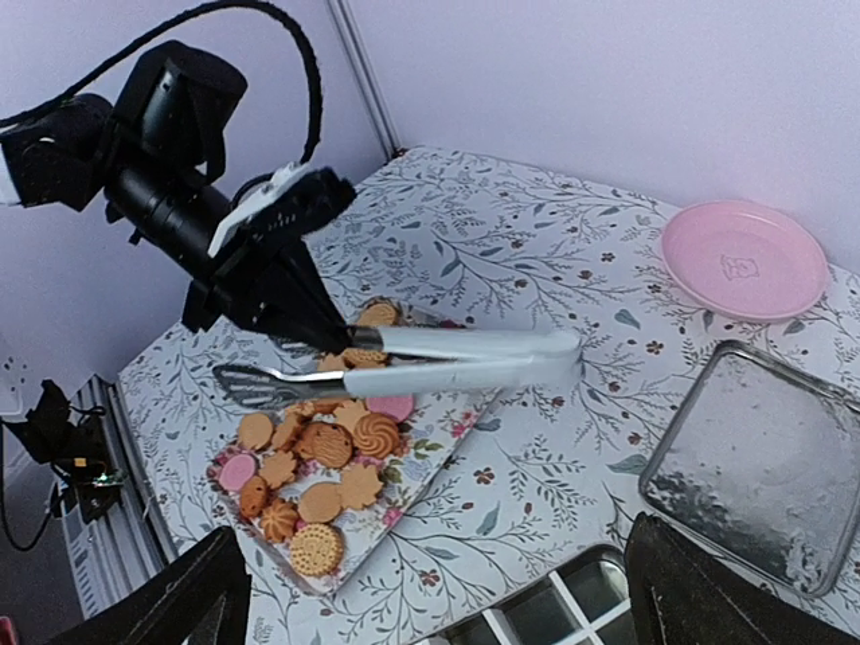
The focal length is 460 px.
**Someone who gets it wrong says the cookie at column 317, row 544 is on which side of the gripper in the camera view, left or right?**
Right

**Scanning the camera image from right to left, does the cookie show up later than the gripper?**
Yes

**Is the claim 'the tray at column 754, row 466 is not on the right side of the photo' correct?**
No

